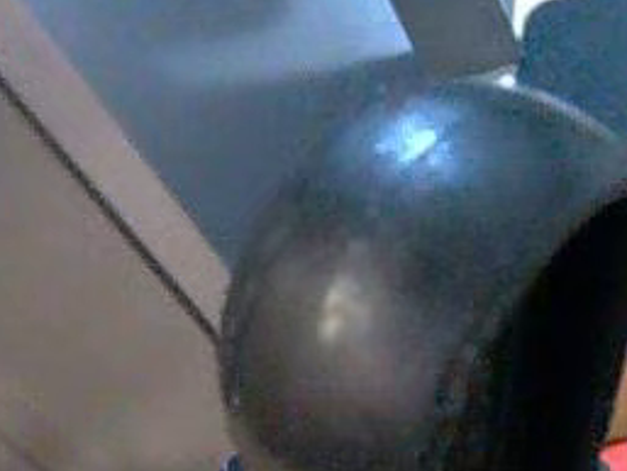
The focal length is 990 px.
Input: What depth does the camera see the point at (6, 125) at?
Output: 67.8 centimetres
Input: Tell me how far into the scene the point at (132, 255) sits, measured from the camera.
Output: 75.4 centimetres
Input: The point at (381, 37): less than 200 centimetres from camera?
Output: yep
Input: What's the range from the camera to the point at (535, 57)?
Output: 150.7 centimetres
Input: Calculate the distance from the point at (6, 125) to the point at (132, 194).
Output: 9.5 centimetres
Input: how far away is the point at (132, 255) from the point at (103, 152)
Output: 10.2 centimetres
